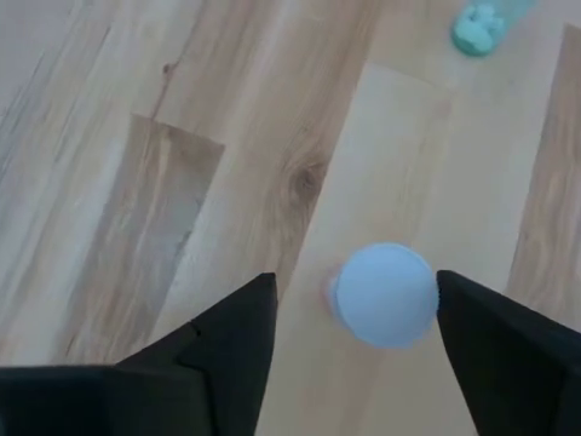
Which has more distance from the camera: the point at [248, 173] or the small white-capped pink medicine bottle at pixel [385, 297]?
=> the point at [248, 173]
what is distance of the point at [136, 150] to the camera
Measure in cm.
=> 16.7 centimetres
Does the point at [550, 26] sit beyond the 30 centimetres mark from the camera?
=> nope
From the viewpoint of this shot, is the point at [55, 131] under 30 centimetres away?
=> yep
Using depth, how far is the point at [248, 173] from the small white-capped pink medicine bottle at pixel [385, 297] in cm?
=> 8.9 centimetres
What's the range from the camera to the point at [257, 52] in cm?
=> 17.6 centimetres
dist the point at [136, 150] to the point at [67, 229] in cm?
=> 4.1 centimetres
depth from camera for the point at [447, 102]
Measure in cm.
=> 17.3 centimetres
